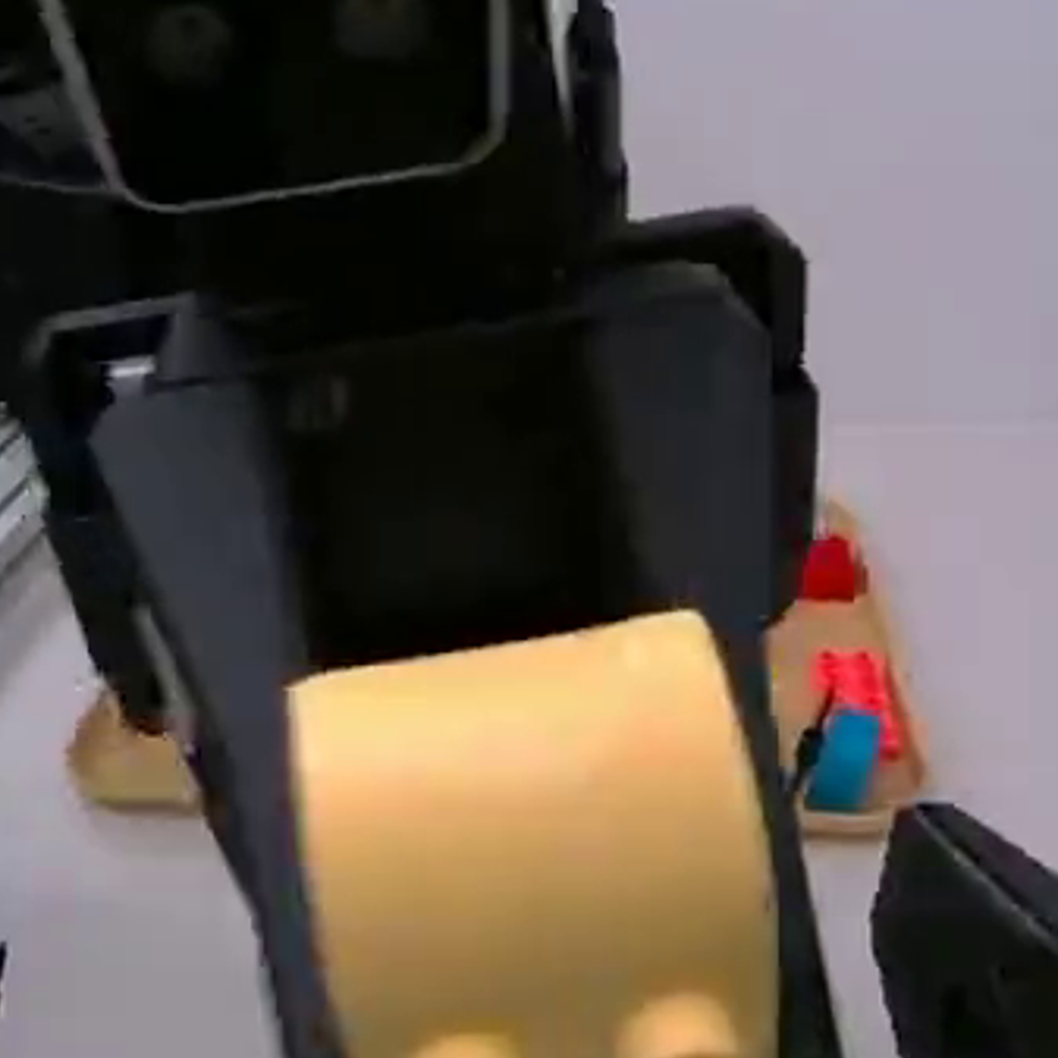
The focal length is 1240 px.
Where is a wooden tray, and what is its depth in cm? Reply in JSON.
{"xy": [814, 626], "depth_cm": 61.7}
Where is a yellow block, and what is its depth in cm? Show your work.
Pixel: (535, 846)
Edges: (322, 951), (771, 879)
Apparent span = sqrt((771 - 322)^2 + (951 - 879)^2) = 455 px
True span ≈ 3.1 cm
Distance = focal length * true span / apparent span = 1240 * 3.1 / 455 = 8.4 cm
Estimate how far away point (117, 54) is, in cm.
11.6
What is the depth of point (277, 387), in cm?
14.0
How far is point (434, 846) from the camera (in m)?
0.085
